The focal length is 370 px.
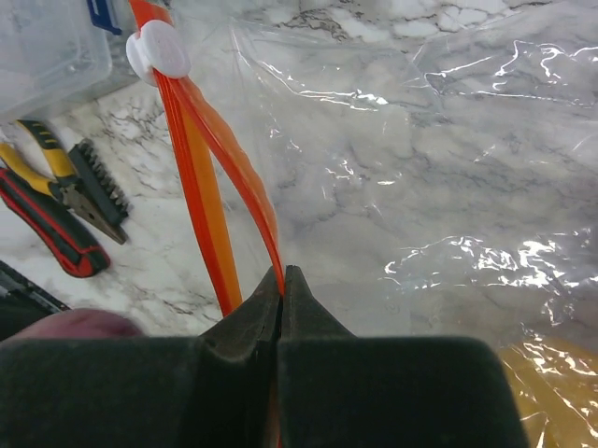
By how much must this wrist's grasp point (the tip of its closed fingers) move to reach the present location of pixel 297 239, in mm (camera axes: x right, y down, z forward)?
(3, -10, 107)

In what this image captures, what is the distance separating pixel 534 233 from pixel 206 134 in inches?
7.32

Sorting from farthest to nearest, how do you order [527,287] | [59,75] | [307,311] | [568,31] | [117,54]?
[59,75]
[117,54]
[527,287]
[568,31]
[307,311]

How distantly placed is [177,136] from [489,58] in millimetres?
176

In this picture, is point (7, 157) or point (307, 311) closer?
point (307, 311)

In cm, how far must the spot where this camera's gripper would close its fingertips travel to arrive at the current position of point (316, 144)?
11.8

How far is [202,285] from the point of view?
0.964ft

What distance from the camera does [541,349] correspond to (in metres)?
0.21

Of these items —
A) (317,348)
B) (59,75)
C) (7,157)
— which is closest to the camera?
(317,348)

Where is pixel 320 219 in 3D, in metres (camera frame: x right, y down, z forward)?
(0.013, -0.004, 0.248)

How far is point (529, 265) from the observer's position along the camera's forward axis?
0.674ft

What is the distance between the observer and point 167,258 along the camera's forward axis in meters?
0.30

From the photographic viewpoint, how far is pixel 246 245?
0.894ft

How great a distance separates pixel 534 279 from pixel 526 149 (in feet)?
0.24

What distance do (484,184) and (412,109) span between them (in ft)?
0.20

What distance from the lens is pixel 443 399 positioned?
3.0 centimetres

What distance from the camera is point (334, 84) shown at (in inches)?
9.05

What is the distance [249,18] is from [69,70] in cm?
14.5

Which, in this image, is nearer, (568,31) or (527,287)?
(568,31)

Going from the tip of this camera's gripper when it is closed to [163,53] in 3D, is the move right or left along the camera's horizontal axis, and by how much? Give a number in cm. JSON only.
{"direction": "left", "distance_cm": 3.2}

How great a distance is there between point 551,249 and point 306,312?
0.17m

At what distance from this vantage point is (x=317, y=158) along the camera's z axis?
0.792 ft

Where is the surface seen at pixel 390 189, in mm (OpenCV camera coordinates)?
(55, -22, 227)

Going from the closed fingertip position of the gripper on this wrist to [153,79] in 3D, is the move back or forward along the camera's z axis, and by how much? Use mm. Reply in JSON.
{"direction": "back", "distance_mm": 46}

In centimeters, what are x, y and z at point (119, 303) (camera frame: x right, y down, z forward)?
(-16.7, 7.1, 33.3)

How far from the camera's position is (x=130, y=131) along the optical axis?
29.6 centimetres

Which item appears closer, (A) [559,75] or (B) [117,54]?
(A) [559,75]
